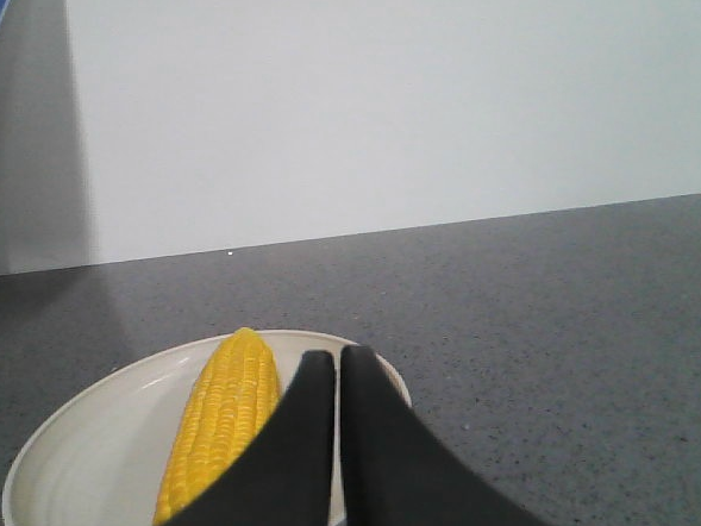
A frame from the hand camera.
quick q: the cream plate at (86, 455) farther from cam than point (663, 194)? Write 1 for yes and 0 for no. -> 0
Depth estimate for point (651, 116), please. -> approximately 63.8 centimetres
Which one is closer to the lens, point (182, 170) or point (213, 389), in this image? -> point (213, 389)
Depth estimate for point (415, 132), please. -> approximately 63.7 centimetres
So how far is point (402, 362) from the cream plate at (86, 455)? -> approximately 18.8 centimetres
Point (663, 194) is how far from point (182, 170)? -> approximately 53.5 centimetres
What's the depth of point (655, 373) in this frame? -> approximately 34.4 centimetres
Looking at this photo, what's the depth of point (402, 362)? -> approximately 38.0 centimetres
